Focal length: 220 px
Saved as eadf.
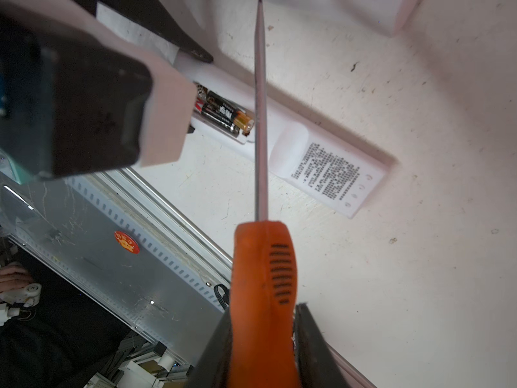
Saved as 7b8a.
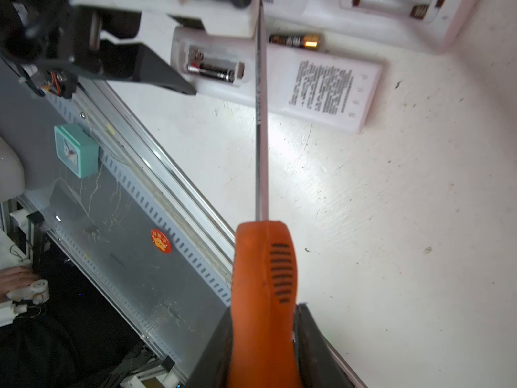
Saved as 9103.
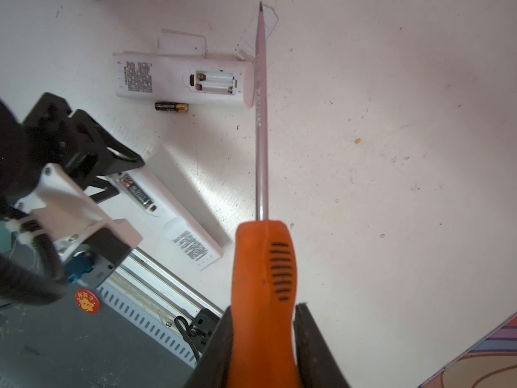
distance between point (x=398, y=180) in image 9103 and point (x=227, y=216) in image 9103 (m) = 0.236
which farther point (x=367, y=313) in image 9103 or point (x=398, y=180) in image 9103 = point (x=367, y=313) in image 9103
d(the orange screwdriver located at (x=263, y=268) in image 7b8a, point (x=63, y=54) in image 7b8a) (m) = 0.140
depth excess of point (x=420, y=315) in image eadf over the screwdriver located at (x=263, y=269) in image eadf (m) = 0.172
